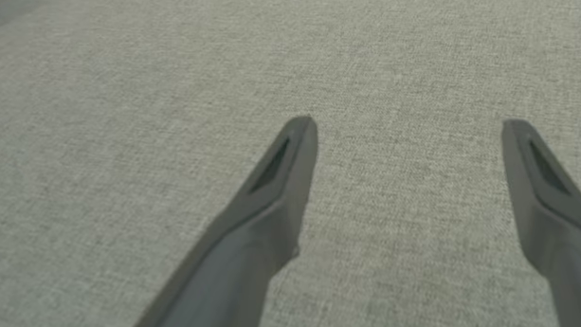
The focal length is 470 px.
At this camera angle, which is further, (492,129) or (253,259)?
(492,129)

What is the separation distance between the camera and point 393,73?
0.657 ft

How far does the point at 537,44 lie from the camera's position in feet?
0.62

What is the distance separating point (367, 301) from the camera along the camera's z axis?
13.5cm

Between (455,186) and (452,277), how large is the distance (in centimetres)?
3.2

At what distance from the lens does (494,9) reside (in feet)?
0.73

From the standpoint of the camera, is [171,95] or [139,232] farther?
[171,95]

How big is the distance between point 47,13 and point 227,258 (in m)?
0.34

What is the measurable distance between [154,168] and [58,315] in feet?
0.19

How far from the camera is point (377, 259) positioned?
0.469 feet

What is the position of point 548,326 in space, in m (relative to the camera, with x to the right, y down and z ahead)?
(0.065, 0.042, 0.116)

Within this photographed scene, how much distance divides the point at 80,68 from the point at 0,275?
5.03 inches

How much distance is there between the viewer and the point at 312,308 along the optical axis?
14.0cm

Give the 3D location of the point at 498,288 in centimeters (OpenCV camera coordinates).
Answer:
(5.6, 3.5, 12.6)

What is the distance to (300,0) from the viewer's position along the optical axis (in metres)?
0.28

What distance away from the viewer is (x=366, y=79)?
202 millimetres

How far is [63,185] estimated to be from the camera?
208 millimetres

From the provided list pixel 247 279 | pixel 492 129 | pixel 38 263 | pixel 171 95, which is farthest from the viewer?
pixel 171 95

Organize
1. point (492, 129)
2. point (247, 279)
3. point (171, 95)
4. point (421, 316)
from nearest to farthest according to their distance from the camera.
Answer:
point (247, 279) < point (421, 316) < point (492, 129) < point (171, 95)

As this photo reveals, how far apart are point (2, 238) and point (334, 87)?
13.5 centimetres

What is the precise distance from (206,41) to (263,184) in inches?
7.46

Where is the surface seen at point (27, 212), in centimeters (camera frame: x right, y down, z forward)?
(-9.7, 1.7, 20.3)

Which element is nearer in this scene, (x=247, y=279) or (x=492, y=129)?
(x=247, y=279)
